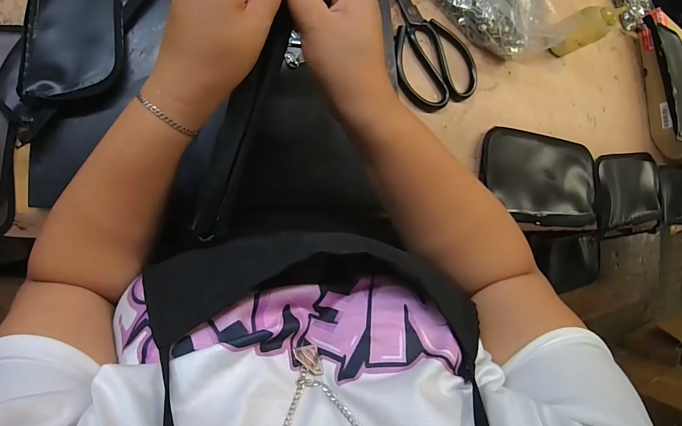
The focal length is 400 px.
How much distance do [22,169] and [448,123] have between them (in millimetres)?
504

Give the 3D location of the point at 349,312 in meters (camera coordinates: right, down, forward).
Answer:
(0.006, 0.062, 0.242)

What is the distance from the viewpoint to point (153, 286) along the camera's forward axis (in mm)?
237

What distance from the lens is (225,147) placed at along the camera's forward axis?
264mm

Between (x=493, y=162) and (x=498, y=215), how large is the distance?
17.7cm

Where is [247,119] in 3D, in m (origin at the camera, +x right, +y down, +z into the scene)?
(-0.065, -0.066, 0.267)

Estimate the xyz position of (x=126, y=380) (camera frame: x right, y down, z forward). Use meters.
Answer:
(-0.109, 0.089, 0.170)

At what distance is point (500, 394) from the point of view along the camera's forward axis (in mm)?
202

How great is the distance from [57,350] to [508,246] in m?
0.344

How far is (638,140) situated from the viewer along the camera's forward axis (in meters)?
0.562

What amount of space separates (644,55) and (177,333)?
88.8 cm

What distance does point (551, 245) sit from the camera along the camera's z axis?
2.527ft

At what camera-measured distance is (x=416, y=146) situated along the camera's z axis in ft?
0.934

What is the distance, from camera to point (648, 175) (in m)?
0.554

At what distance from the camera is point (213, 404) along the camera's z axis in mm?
180

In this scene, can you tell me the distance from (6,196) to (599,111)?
846 mm

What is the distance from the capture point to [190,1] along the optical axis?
0.673 feet
